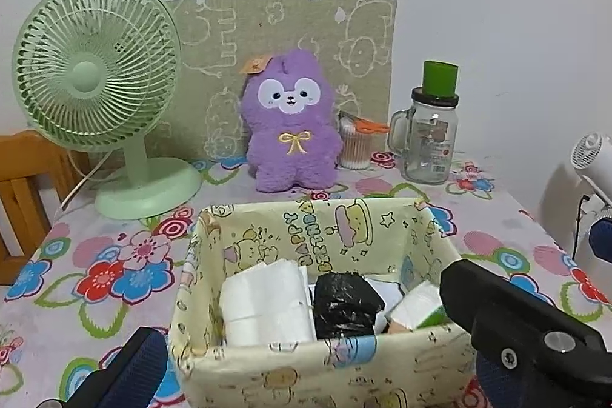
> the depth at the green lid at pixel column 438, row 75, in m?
0.483
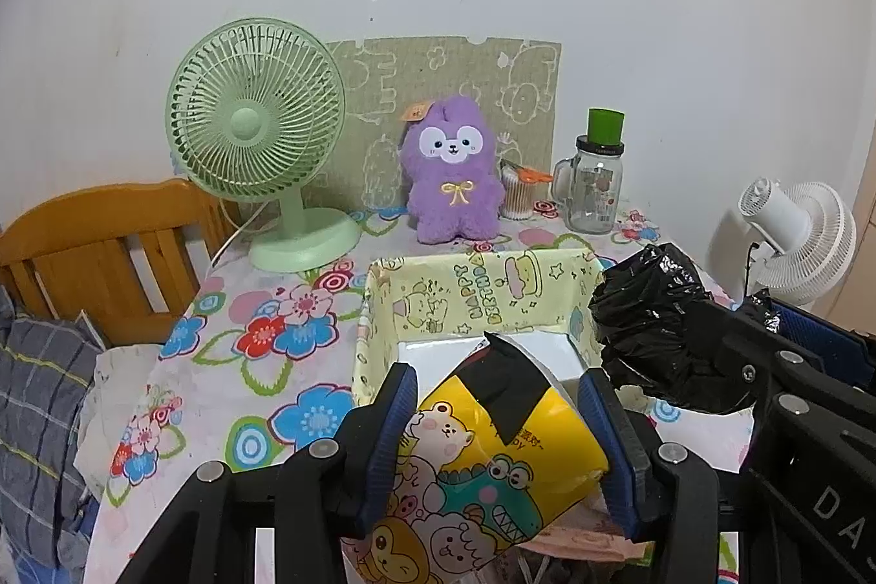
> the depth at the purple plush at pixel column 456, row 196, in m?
0.533
